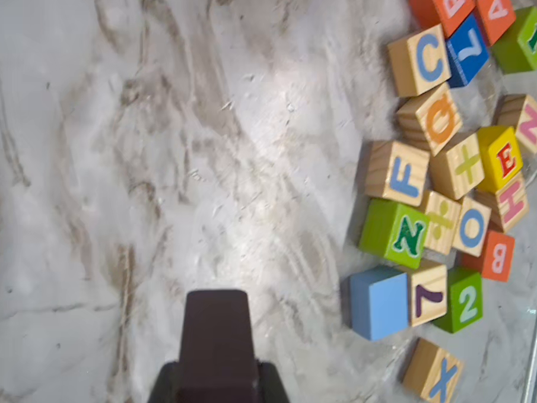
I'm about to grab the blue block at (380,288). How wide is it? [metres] Something like 0.033 metres.
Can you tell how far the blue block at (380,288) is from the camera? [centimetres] Estimated at 21.5 centimetres.
